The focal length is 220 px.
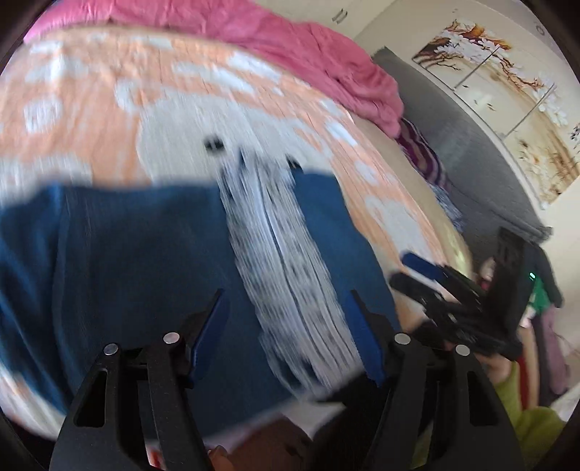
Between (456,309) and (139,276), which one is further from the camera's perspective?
(456,309)

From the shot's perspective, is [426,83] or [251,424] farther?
[426,83]

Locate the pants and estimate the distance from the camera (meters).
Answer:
(127, 260), 0.104 meters

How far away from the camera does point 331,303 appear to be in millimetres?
183

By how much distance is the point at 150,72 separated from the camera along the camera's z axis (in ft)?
0.739

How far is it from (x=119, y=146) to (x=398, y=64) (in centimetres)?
229.2

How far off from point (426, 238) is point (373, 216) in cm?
24.8

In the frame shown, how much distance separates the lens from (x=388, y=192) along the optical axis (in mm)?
467

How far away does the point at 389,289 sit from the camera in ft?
0.861

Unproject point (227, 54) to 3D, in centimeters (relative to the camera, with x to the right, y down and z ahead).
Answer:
(-14.5, -44.2, 38.3)

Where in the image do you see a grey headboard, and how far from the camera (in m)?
[471,188], 1.043 m

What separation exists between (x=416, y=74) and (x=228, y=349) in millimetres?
2229

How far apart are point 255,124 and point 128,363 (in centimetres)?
32.7

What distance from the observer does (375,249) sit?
11.91 inches

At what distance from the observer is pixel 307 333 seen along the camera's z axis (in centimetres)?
15.8

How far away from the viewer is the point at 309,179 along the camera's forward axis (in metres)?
0.245

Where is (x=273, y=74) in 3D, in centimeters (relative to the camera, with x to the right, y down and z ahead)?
(-3.8, -42.1, 45.6)

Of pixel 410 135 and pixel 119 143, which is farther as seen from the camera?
pixel 410 135

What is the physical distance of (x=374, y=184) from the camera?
442 mm
